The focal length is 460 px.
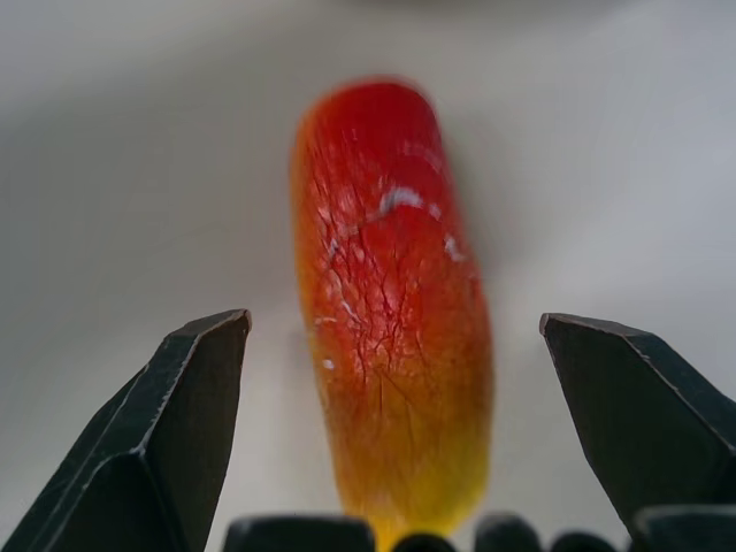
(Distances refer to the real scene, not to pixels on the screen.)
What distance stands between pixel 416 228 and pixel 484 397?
0.041 meters

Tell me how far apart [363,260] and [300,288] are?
0.017m

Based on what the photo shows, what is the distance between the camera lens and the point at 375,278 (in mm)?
95

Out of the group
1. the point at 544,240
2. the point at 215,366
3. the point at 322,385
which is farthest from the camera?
the point at 544,240

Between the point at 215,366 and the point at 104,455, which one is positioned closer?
the point at 104,455

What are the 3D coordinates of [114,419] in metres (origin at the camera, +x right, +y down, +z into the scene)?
(-0.034, 0.019, 0.061)

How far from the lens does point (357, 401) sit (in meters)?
0.097

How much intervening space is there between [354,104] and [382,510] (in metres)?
0.090

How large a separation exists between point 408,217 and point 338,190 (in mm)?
17

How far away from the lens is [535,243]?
0.144m

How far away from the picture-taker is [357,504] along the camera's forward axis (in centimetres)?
9.4

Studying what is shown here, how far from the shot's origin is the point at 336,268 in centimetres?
10.3

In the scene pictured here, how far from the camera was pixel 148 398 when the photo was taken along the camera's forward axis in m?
0.063

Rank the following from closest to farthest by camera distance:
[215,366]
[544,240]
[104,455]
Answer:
[104,455] < [215,366] < [544,240]

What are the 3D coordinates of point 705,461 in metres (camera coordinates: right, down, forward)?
(0.046, 0.025, 0.060)

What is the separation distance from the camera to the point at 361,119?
0.107 meters

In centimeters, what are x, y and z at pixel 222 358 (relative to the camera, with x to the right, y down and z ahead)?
(-2.6, 1.6, 8.5)

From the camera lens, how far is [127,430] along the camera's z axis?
0.059 m

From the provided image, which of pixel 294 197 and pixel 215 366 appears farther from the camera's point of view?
pixel 294 197

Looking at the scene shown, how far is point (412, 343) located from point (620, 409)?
3.9cm

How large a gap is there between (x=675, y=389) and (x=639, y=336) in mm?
13

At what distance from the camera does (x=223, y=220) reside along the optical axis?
5.20 inches
